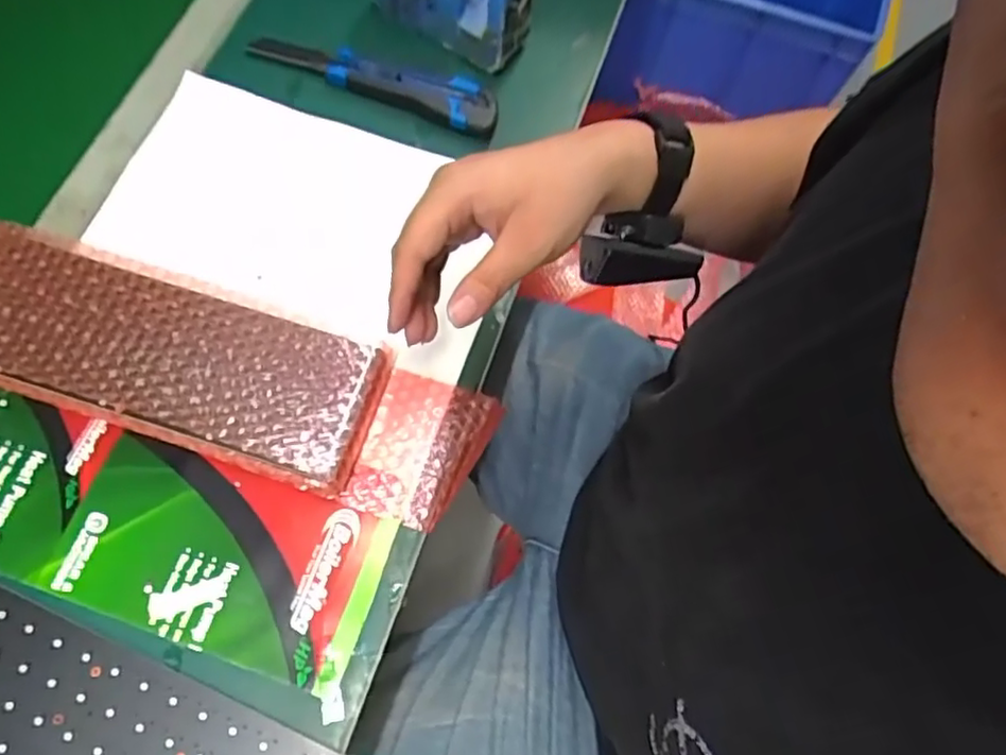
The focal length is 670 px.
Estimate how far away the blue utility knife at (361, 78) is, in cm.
52.6
